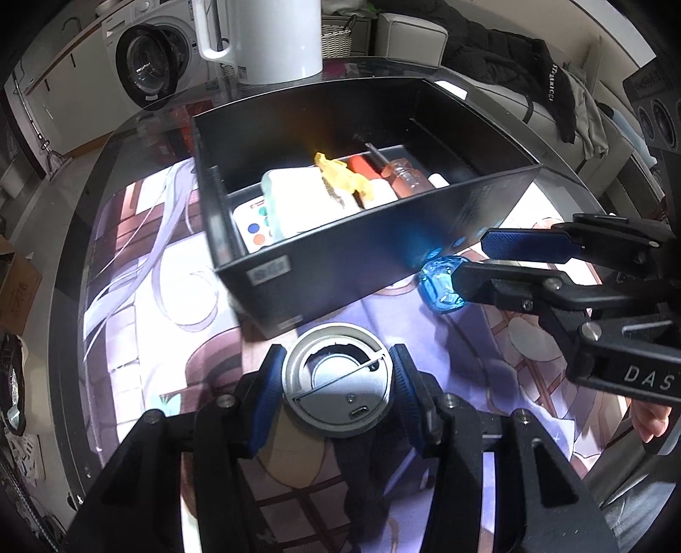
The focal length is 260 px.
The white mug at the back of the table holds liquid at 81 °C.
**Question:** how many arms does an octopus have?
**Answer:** Eight arms

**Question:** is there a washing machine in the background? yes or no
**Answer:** Yes, there is.

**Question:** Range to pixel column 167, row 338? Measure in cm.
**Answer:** 12.7

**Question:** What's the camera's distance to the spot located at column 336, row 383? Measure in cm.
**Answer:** 11.0

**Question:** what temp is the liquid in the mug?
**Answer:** The liquid in the mug is at 81 °C.

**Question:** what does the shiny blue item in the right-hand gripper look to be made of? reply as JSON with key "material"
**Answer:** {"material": "plastic"}

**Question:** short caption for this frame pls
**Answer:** Two grippers working at a cluttered table

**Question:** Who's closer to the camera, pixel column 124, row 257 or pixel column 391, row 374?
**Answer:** pixel column 391, row 374

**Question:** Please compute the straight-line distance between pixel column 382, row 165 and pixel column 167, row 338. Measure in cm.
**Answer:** 18.7

